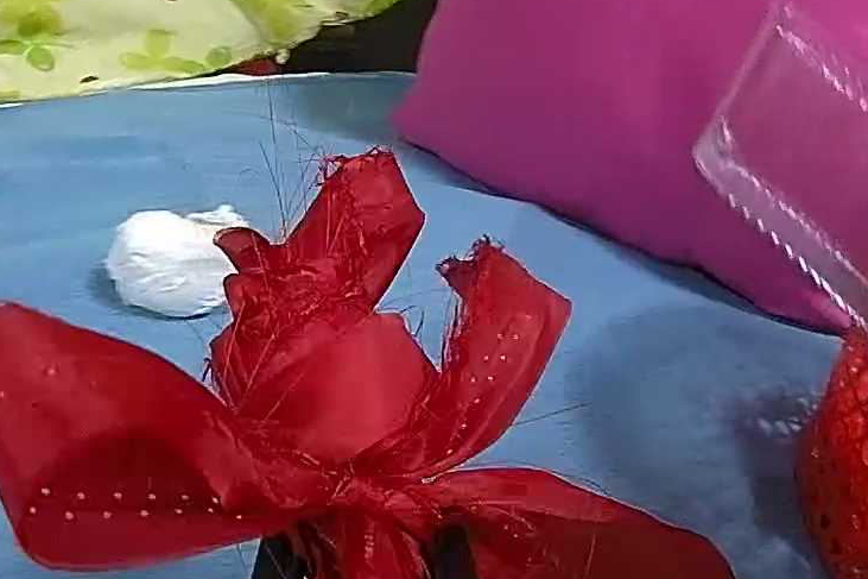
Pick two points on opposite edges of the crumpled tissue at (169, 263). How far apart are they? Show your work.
Physical size ≈ 4.9 cm
Endpoints: (155, 312), (184, 214)
Size in the image = √((184 − 155)² + (312 − 214)²) = 102 px
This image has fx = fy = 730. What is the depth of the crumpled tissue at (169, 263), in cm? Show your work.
Distance from the camera = focal length × physical size / size in the image = 730 × 4.9 / 102 = 35.1 cm
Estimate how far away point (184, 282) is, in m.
0.330
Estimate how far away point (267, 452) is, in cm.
10.7
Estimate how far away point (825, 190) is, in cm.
12.0
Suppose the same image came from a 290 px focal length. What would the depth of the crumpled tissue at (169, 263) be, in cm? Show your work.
Distance from the camera = focal length × physical size / size in the image = 290 × 4.9 / 102 = 13.9 cm
